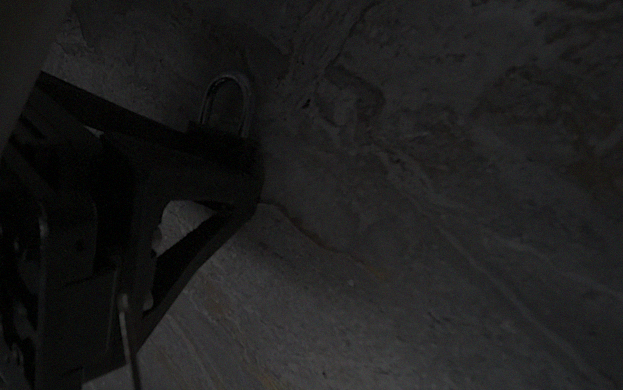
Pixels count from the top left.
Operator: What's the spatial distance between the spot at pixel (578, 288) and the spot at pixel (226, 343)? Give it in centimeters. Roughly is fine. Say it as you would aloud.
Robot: twelve centimetres
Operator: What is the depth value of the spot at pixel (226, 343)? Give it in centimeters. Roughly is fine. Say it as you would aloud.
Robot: twenty-one centimetres
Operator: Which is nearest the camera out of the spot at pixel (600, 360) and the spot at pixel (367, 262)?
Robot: the spot at pixel (600, 360)
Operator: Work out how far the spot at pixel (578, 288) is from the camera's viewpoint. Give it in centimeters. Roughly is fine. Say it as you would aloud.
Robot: fifteen centimetres
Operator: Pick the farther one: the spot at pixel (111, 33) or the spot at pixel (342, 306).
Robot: the spot at pixel (111, 33)
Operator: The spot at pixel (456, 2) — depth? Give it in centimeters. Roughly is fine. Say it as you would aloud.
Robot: seventeen centimetres
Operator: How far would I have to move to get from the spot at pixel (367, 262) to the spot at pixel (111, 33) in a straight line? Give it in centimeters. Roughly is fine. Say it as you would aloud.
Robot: eighteen centimetres
